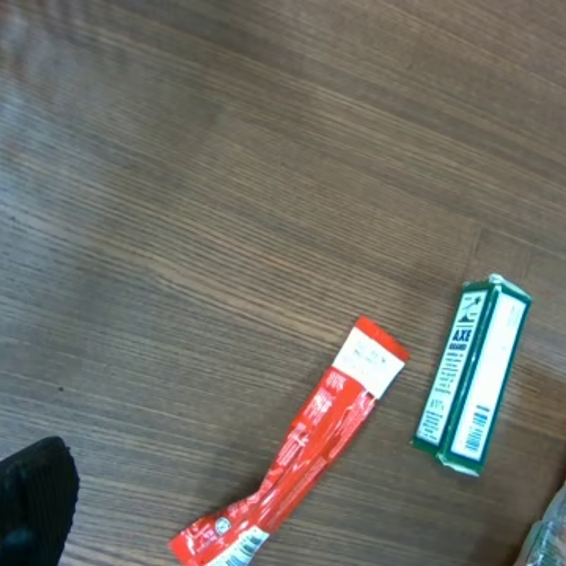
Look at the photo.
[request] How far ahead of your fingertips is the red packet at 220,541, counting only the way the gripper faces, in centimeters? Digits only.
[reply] 9.0
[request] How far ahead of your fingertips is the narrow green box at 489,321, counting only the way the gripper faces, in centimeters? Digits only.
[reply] 15.7
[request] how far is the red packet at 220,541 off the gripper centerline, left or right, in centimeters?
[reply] left: 5.1
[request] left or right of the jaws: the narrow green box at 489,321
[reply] right
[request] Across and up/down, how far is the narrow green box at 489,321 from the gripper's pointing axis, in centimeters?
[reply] right: 8.2 and down: 6.0
